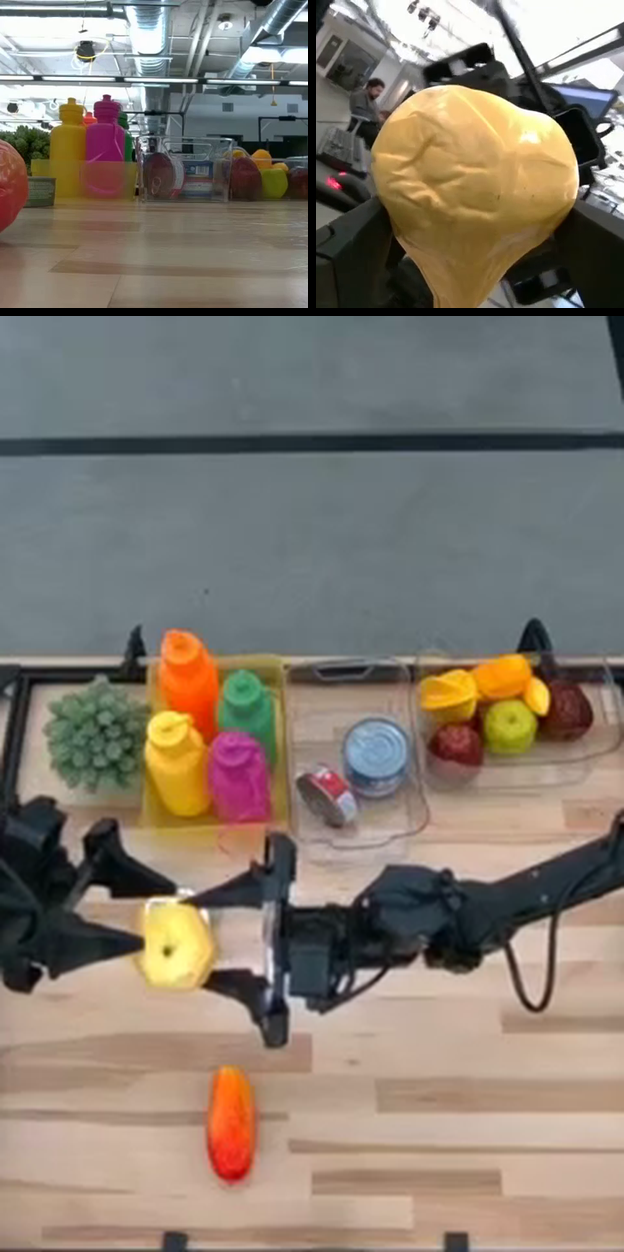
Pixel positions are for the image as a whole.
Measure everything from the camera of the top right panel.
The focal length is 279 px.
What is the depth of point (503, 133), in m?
0.085
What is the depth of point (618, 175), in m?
4.747
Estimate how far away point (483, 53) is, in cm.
20.7
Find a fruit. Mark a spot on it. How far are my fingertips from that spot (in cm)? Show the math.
Where the fingertips would meet: pixel (473, 202), depth ≈ 10.9 cm
Fruit: pixel (471, 162), depth ≈ 8.2 cm
Ahead = object depth - fingertip depth = 8.2 - 10.9 = -2.7 cm
Right of the fingertips ≈ -0.3 cm
Down from the fingertips ≈ -1.6 cm
Straight-line distance = sqrt(ahead^2 + right^2 + down^2) = sqrt((-2.7)^2 + (-0.3)^2 + (-1.6)^2) = 3.2 cm
